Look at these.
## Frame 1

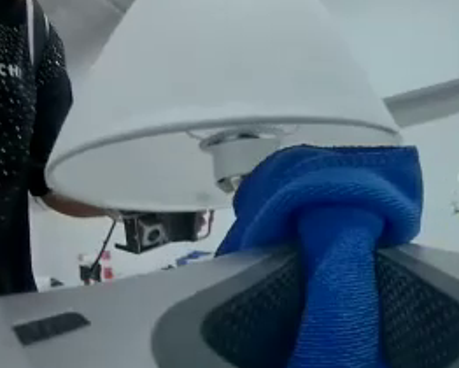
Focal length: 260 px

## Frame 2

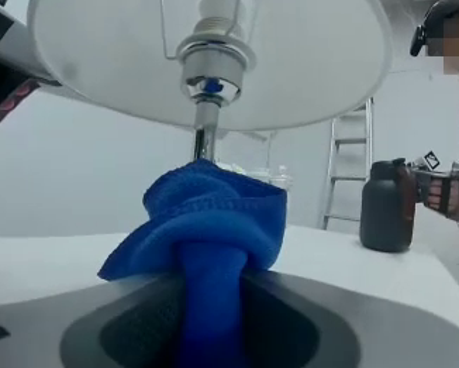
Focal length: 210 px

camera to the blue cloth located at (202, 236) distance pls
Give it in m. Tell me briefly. It's roughly 0.09 meters from the lens.
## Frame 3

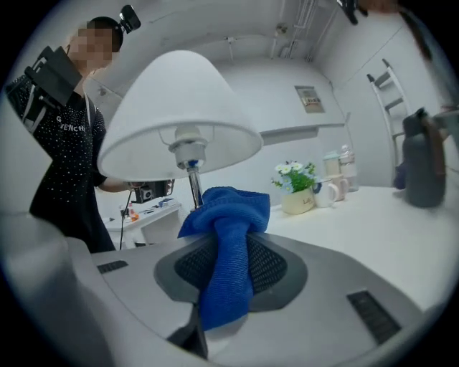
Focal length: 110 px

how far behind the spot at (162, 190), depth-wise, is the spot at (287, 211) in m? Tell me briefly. by 0.08 meters
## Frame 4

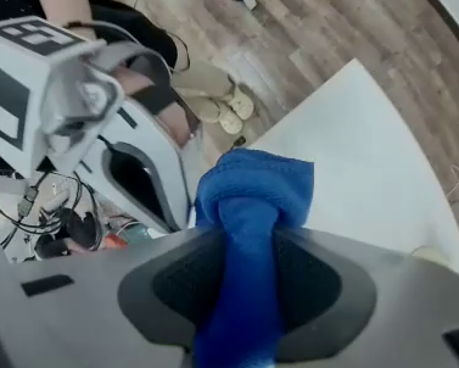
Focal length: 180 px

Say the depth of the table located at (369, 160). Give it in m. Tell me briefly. About 0.26 meters from the camera.
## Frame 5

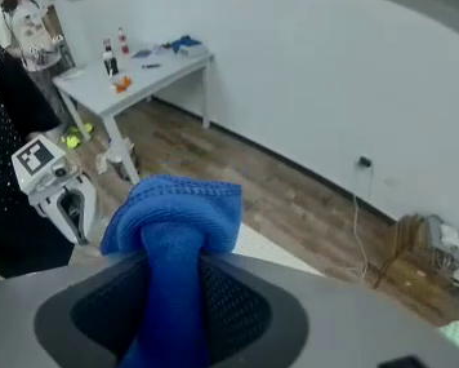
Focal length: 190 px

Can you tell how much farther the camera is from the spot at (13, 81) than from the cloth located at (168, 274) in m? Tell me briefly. That's about 0.10 meters.
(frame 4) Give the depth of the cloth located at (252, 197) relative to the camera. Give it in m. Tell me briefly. Looks like 0.10 meters.
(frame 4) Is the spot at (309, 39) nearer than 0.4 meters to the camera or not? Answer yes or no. No
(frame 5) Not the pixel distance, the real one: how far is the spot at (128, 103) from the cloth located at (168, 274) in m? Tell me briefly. 1.09 meters or so.
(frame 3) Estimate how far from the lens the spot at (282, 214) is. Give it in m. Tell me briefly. Roughly 0.37 meters.
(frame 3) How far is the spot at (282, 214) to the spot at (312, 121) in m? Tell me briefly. Somewhere around 1.76 meters.
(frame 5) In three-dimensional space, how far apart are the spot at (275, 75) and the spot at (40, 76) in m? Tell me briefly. The distance is about 1.85 meters.
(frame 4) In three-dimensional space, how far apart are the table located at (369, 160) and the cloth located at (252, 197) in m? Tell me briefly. About 0.28 meters, straight-line.
